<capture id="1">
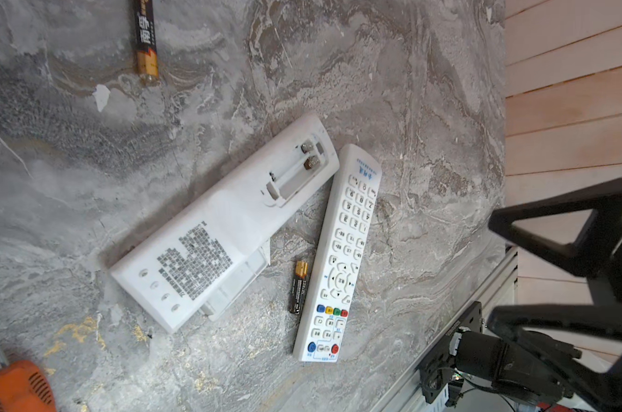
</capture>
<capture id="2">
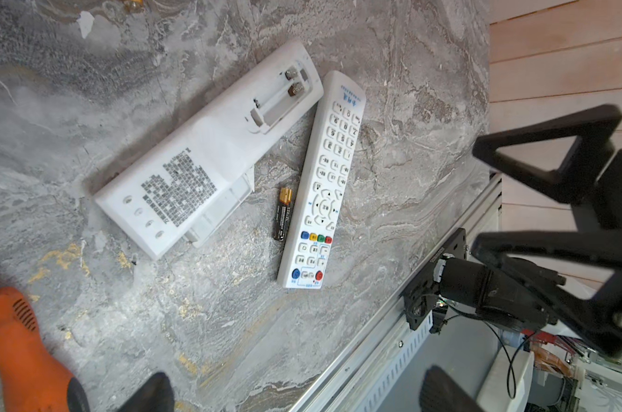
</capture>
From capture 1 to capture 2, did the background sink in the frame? No
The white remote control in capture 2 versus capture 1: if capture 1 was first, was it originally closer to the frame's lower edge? Yes
